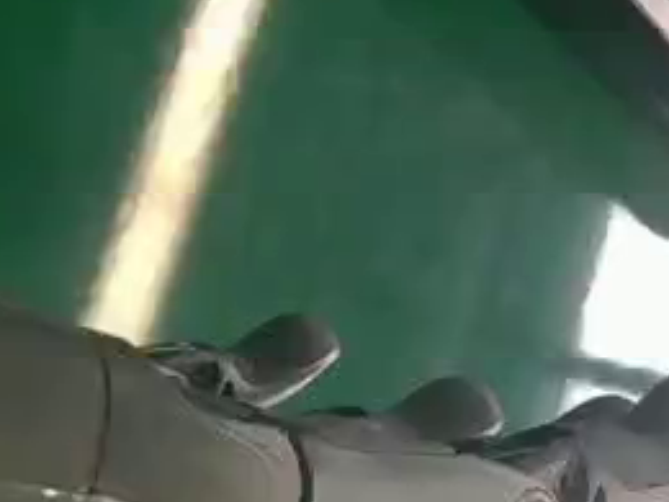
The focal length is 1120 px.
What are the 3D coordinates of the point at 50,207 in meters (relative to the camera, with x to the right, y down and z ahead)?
(-0.081, -0.014, 0.335)

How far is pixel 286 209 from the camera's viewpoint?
0.410 m

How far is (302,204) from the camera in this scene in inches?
16.37

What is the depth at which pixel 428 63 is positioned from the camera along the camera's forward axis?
1.496ft

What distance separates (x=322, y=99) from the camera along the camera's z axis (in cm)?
41.5

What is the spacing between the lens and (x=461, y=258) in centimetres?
50.2

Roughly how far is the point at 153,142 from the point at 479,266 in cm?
20.1

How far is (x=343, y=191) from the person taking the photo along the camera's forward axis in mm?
433

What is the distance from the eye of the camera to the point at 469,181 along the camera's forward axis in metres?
0.495

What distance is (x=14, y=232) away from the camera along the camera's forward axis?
0.328m

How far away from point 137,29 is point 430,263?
187 millimetres

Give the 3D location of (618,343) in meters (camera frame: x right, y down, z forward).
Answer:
(0.164, 0.053, 0.637)

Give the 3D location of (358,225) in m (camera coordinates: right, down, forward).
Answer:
(0.010, -0.011, 0.444)

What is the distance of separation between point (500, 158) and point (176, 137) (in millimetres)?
193

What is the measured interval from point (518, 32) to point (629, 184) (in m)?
0.150

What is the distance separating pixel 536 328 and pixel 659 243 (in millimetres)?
138

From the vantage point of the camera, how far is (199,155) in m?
0.374
